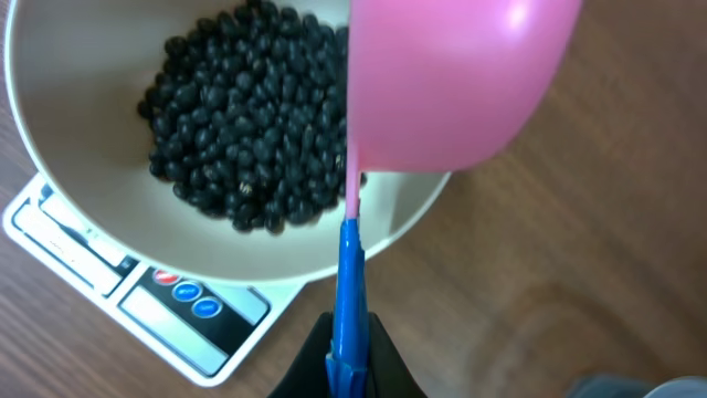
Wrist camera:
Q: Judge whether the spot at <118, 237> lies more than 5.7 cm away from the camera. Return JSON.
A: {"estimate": true}
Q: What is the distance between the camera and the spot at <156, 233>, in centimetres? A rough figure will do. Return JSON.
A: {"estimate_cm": 14}
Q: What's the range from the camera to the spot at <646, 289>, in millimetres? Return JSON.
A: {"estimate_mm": 261}
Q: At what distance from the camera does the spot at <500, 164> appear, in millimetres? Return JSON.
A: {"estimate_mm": 252}
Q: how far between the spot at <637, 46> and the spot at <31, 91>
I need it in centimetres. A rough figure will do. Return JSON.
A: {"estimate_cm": 38}
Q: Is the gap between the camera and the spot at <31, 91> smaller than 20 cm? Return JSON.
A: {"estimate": true}
